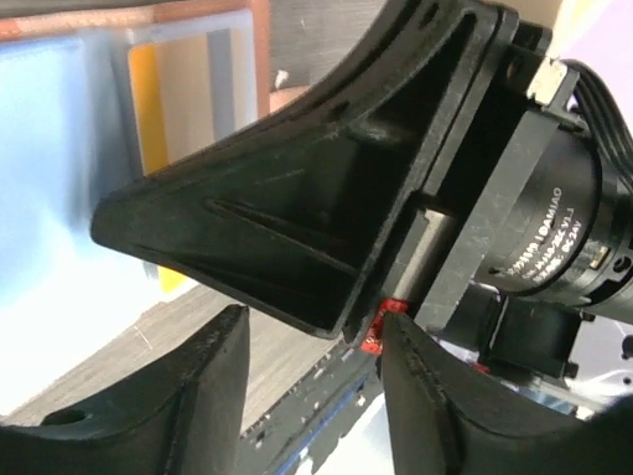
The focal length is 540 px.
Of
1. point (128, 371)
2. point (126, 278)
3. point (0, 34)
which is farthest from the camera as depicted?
point (128, 371)

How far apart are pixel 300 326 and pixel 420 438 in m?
0.084

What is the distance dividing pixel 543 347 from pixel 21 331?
391 millimetres

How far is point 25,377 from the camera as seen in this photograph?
0.527 feet

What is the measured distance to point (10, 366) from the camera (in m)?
0.155

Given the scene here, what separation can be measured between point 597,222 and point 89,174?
0.496 ft

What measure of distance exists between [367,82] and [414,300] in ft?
0.203

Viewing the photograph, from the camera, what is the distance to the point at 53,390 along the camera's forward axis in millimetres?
180

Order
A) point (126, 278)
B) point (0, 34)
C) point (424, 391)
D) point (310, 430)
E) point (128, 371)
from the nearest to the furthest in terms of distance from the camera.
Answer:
point (424, 391) → point (0, 34) → point (126, 278) → point (128, 371) → point (310, 430)

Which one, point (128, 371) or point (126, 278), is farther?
point (128, 371)

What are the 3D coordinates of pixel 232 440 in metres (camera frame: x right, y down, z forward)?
(-0.017, 0.042, 0.110)

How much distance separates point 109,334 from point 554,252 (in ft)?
0.499

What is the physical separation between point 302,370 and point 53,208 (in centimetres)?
22.4

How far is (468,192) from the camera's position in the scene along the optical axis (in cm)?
14.1

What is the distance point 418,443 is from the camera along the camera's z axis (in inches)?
3.22

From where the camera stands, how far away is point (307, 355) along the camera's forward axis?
0.345m

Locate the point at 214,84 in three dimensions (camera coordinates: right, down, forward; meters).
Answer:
(-0.038, -0.057, 0.202)

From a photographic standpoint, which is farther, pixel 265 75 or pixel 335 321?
pixel 265 75

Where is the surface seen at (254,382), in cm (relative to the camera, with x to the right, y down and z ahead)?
(-3.4, 8.1, 29.6)

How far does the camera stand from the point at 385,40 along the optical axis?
15.7 centimetres

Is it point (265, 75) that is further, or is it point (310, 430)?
point (310, 430)

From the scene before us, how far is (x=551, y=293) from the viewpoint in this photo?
0.556 ft

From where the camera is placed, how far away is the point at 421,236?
14.5cm
